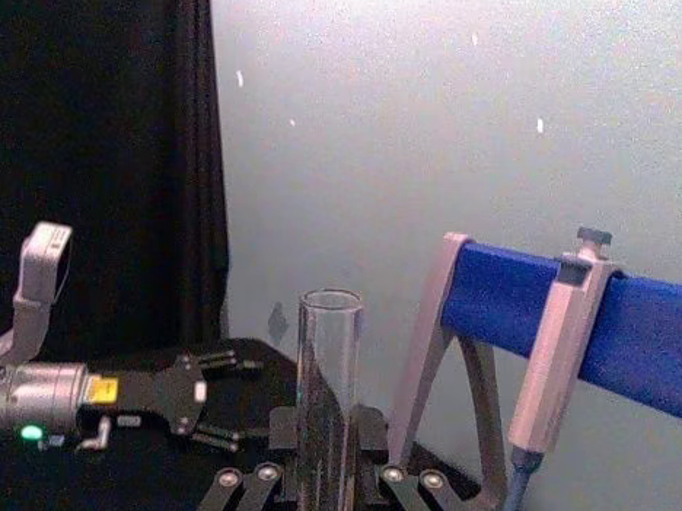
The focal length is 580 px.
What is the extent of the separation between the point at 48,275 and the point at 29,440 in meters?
0.16

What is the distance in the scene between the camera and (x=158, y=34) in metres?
1.01

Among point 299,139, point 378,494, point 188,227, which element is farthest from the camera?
point 188,227

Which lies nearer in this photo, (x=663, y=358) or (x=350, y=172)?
(x=663, y=358)

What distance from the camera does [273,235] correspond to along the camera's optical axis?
0.94 m

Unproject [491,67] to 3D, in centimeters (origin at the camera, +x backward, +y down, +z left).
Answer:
(-54.4, -17.6, -14.1)

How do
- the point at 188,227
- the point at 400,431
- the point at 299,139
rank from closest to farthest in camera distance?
the point at 400,431 < the point at 299,139 < the point at 188,227

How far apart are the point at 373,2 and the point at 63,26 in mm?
568

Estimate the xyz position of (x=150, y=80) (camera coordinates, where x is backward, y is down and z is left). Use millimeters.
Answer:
(-1013, -318, 346)

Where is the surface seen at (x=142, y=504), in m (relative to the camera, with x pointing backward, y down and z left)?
(-0.536, 0.237, 0.189)

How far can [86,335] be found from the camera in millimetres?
1028

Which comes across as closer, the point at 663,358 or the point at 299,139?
the point at 663,358

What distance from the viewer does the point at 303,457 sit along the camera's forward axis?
0.14 meters

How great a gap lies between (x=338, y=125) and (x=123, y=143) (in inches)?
18.26

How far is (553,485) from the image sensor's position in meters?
0.53

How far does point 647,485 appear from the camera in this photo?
1.505ft

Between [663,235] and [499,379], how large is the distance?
0.21m

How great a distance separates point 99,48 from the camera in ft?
3.14

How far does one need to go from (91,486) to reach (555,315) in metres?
0.47

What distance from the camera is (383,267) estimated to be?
70.9 cm

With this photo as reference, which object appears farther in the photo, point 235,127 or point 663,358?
point 235,127

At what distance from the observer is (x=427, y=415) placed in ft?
2.18

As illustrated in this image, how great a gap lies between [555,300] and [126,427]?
338 millimetres
